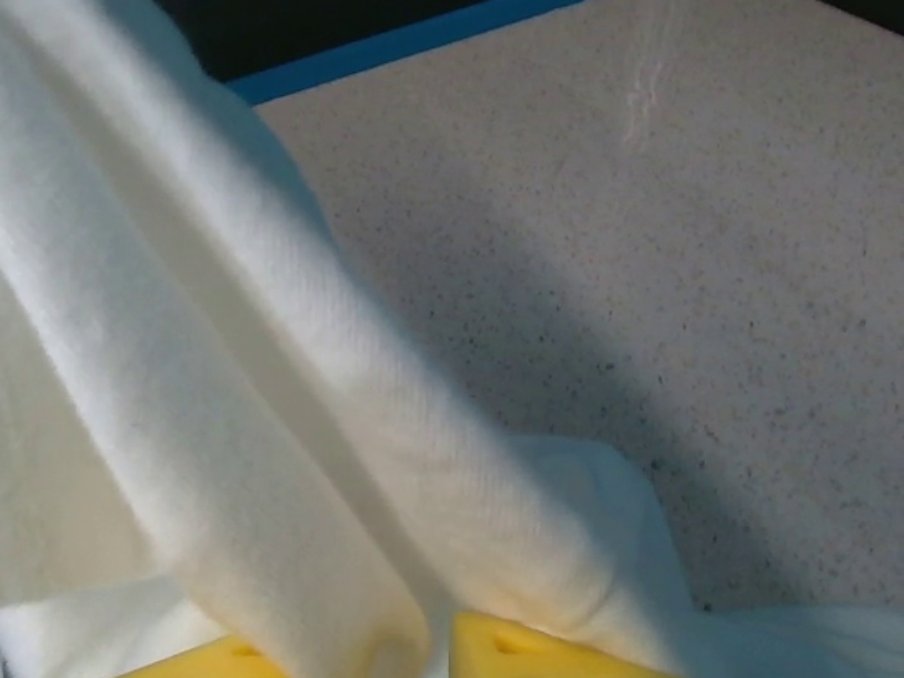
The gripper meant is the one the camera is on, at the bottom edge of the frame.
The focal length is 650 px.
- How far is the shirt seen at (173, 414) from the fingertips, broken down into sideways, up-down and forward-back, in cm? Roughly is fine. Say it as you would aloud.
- left two centimetres, up four centimetres and back one centimetre
